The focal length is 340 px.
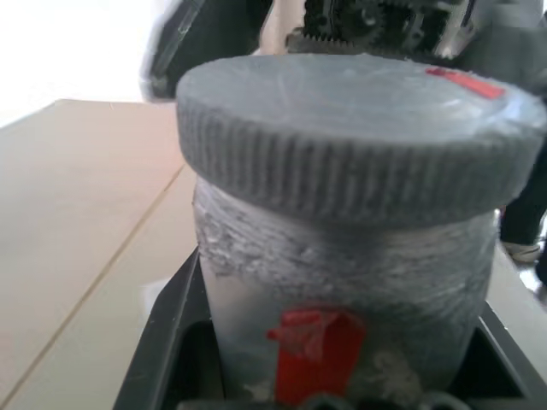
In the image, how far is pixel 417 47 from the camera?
0.100m

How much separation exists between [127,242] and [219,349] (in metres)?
0.332

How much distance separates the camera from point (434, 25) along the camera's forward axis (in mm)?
96

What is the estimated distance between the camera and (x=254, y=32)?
0.113m

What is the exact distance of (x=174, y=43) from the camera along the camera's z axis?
76 millimetres

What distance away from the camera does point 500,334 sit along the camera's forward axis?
0.064m

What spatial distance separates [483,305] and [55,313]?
12.74 inches

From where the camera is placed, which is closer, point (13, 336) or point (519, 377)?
point (519, 377)

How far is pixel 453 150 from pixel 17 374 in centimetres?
31.3

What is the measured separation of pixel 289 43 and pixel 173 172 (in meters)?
0.393

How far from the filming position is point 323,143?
1.89 inches

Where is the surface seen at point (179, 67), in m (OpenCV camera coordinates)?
(-0.022, -0.033, 0.080)

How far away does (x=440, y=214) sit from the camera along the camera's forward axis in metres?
0.052

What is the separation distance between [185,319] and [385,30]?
103mm

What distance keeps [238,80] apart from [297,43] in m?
0.066

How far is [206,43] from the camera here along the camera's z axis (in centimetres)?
8.5

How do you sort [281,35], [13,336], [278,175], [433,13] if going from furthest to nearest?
[13,336] → [281,35] → [433,13] → [278,175]

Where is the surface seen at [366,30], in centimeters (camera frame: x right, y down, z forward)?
(3.0, -5.7, 10.8)

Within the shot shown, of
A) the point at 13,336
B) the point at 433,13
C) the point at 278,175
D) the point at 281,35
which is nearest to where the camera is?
the point at 278,175

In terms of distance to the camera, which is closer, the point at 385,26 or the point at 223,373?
the point at 223,373

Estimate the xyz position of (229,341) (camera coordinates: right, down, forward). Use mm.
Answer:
(-8, 24, 61)

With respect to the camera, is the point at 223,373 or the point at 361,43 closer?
the point at 223,373

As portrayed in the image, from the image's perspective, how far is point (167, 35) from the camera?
0.074 metres
